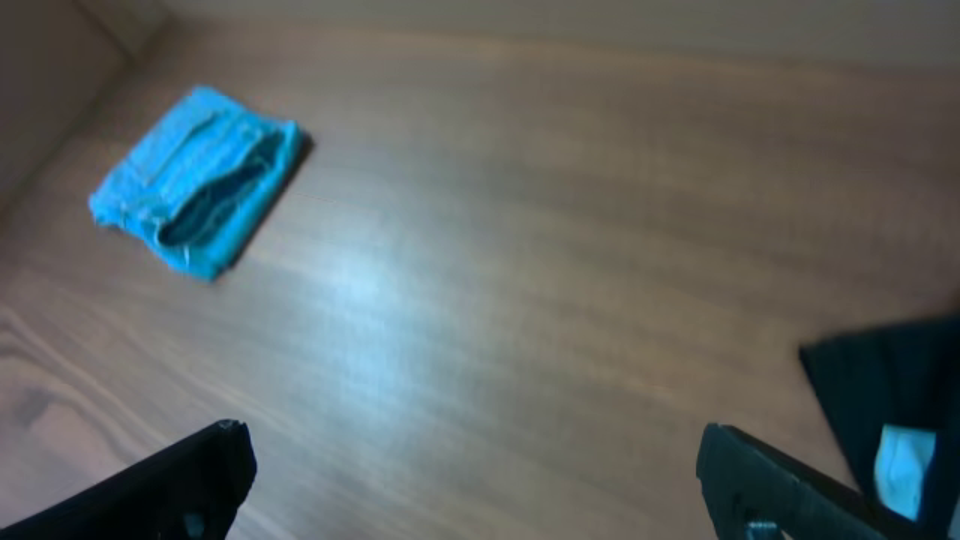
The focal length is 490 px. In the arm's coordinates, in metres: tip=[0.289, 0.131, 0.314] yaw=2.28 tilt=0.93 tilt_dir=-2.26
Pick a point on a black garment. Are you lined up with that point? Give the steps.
Black garment: at (885, 369)
Where the gripper would land if lowered vertically: (566, 503)
Gap right in the picture ~ 0.239 m
Gap up in the picture ~ 0.088 m
Picture right, in the arm's axes = (cos(yaw), sin(yaw)) = (cos(2.28), sin(2.28)) = (-0.651, 0.759)
Picture up, in the arm's axes = (-sin(yaw), cos(yaw)) = (-0.759, -0.651)
Move = gap right * picture right + gap up * picture up = 0.239 * (-0.651, 0.759) + 0.088 * (-0.759, -0.651) = (-0.222, 0.124) m
Goal = tip + move = (0.289, 0.131) + (-0.222, 0.124) = (0.067, 0.255) m
Distance to move = sqrt((-0.222)**2 + 0.124**2) = 0.254 m
Lined up (within 0.02 m)? 0.254 >= 0.02, so no
